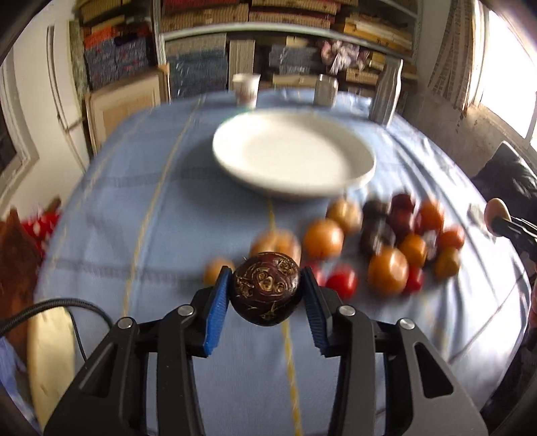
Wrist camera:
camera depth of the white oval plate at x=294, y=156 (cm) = 31.4
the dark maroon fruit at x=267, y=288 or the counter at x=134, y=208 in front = dark maroon fruit
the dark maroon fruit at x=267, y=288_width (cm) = 3.6
